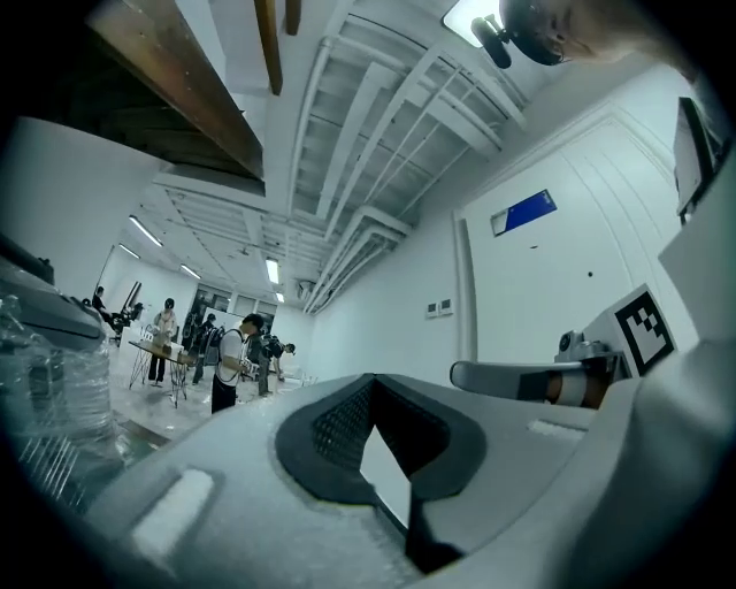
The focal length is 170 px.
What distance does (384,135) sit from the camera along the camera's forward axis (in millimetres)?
934

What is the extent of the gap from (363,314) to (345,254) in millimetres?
697

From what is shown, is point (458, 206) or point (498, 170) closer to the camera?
point (498, 170)

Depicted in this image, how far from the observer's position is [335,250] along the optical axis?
180.0cm

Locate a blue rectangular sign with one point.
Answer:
(529, 209)

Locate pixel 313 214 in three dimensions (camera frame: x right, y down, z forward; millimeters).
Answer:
(-549, -708, 1513)

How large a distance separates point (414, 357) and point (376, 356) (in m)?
0.481

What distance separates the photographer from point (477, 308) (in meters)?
0.635

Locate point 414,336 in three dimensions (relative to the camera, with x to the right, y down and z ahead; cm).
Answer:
(26.8, 29.4, 104.0)

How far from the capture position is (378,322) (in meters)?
1.515

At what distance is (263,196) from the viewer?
50.31 inches

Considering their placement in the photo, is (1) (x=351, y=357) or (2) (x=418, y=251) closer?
(2) (x=418, y=251)

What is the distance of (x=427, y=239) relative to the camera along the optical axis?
1176 mm

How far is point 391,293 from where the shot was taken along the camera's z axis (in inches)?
57.02

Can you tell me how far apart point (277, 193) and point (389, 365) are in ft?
5.395

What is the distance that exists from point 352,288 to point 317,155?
69.36 inches

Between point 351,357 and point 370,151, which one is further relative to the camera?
point 351,357

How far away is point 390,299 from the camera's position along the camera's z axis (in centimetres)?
144.5
